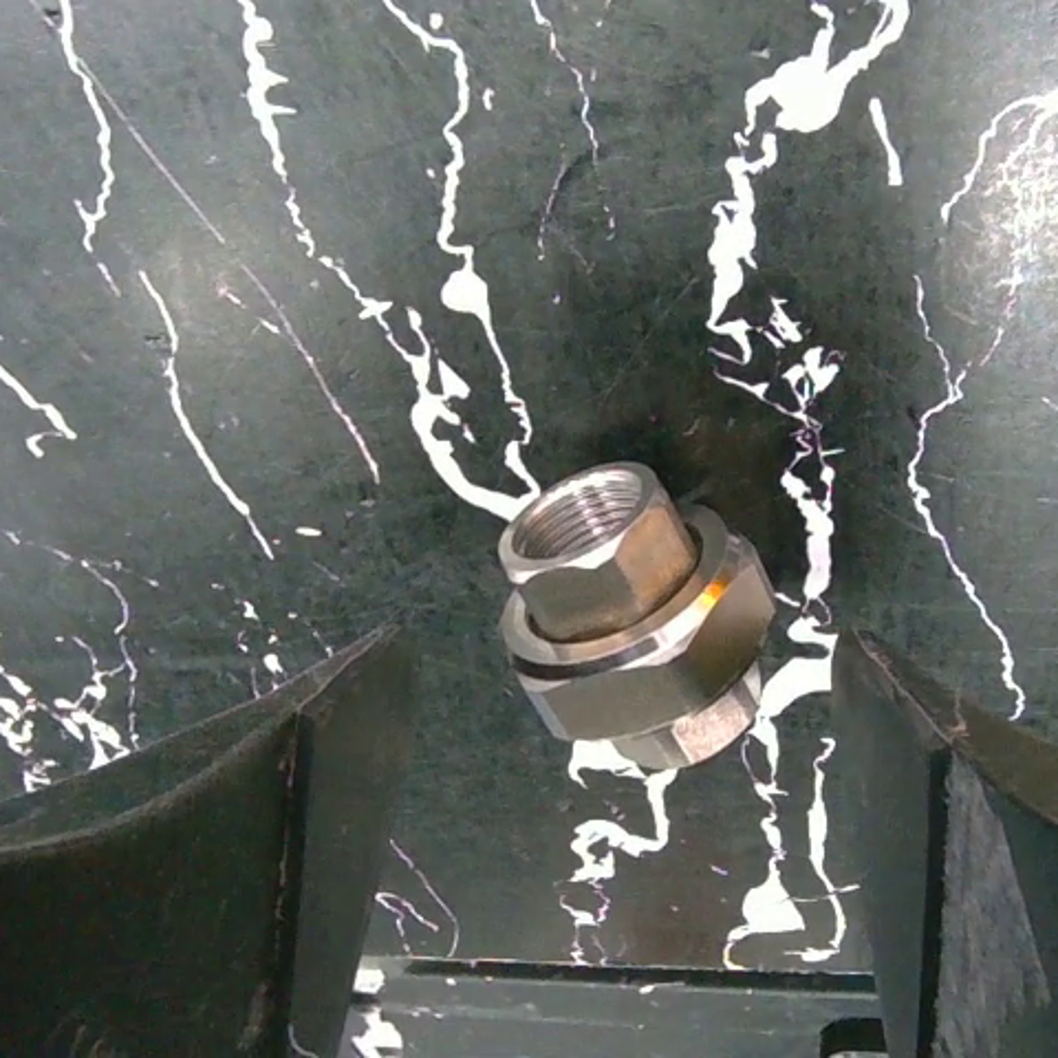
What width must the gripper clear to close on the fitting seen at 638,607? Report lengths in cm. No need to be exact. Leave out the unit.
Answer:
4
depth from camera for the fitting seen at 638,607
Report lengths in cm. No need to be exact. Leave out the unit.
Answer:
13
